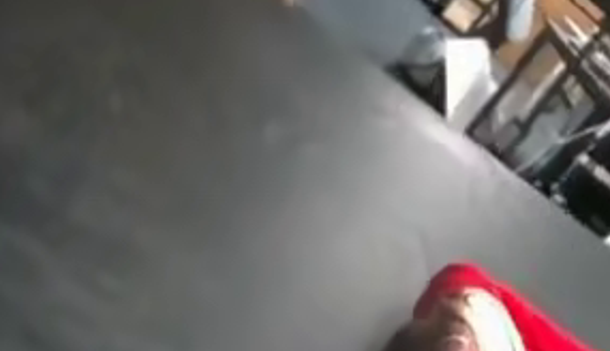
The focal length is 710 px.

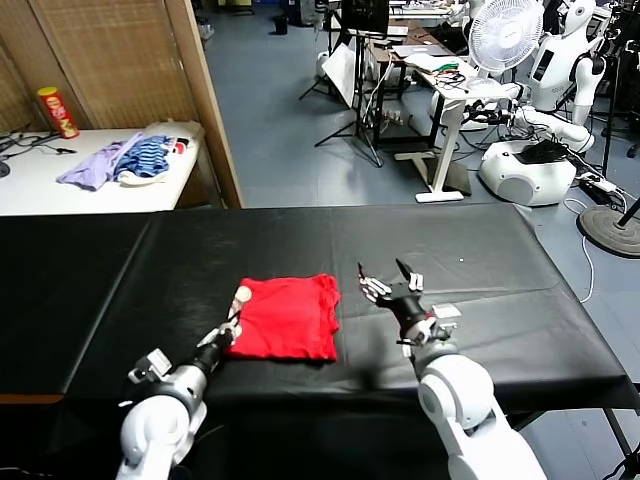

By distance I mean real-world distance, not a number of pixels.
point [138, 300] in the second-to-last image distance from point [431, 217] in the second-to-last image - 219 mm
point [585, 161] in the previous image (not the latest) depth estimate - 3810 mm
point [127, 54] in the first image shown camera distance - 341 mm
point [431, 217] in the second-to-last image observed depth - 398 mm
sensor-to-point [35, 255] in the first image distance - 209 mm
